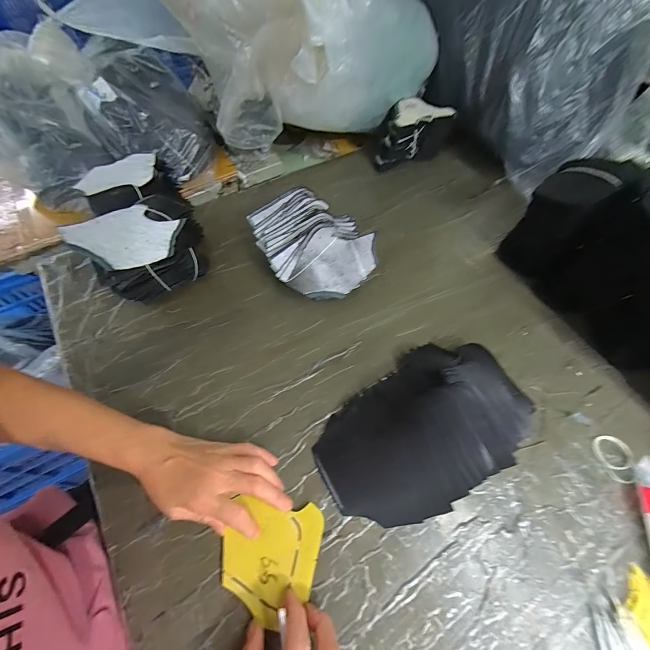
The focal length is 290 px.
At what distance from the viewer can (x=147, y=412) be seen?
14.36 inches

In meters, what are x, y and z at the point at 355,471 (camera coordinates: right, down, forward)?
(0.034, 0.166, 0.335)

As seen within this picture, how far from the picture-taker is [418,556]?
30.9cm

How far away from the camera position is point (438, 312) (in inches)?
18.02

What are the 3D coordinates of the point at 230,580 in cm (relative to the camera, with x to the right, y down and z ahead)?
(-9.2, 25.0, 28.8)

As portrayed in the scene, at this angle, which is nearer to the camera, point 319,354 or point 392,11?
point 319,354

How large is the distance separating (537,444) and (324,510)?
27.9 centimetres

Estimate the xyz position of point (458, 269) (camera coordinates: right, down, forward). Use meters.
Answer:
(0.229, -0.095, 0.504)

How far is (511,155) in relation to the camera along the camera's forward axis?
57.9cm

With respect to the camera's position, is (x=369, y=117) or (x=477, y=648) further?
(x=369, y=117)

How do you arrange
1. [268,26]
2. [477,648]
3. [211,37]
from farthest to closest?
1. [211,37]
2. [268,26]
3. [477,648]

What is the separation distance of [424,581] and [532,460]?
0.19 metres

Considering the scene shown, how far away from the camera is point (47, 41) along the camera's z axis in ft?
1.65

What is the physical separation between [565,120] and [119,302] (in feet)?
2.62

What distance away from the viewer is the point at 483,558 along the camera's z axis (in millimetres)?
311

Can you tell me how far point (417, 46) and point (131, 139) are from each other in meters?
0.55

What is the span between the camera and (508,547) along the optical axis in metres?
0.32

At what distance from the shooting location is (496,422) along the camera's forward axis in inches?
12.95

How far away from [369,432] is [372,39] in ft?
1.91

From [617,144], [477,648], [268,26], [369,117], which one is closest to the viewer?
[477,648]

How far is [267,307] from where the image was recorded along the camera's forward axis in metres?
0.45

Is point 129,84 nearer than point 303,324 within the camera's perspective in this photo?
No

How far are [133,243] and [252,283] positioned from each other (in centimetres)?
16.3
